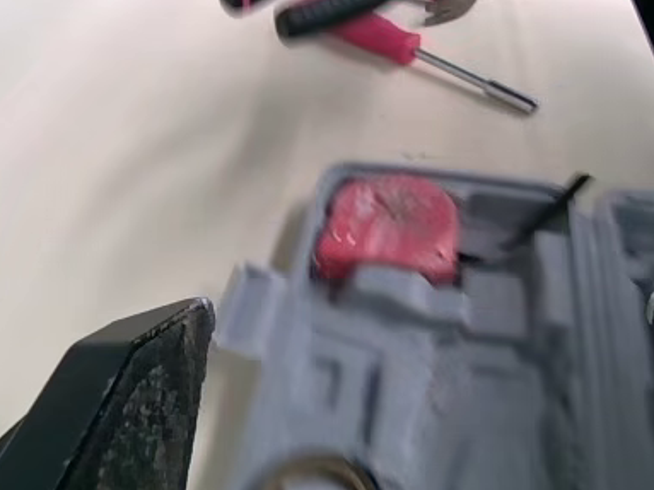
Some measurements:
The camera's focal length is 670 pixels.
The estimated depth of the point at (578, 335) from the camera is 23.9cm.
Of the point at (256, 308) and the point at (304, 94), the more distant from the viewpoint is the point at (304, 94).
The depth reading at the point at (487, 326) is 25.2cm.
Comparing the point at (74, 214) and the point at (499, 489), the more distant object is the point at (74, 214).
